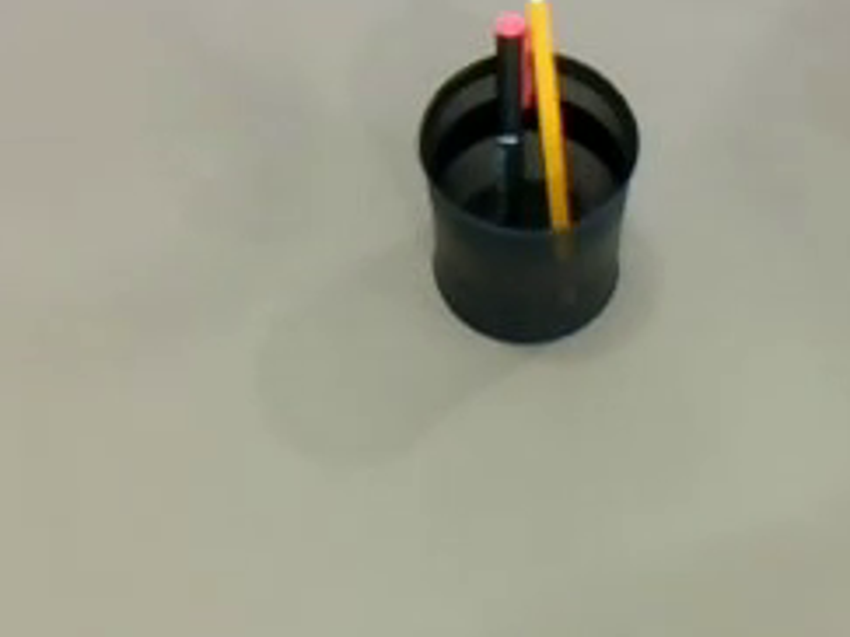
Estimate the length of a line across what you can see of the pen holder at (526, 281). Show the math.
Actual span ≈ 9.7 cm
Opposite edges: (529, 110), (529, 341)
Span in the image = 341 − 110 = 231 px
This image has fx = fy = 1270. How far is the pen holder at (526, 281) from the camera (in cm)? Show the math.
Depth = focal length × actual span / span in the image = 1270 × 9.7 / 231 = 53.3 cm
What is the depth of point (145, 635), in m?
0.51
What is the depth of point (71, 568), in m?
0.52
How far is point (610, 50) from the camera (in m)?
0.60
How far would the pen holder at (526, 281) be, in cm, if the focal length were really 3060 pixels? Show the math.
Depth = focal length × actual span / span in the image = 3060 × 9.7 / 231 = 128.5 cm
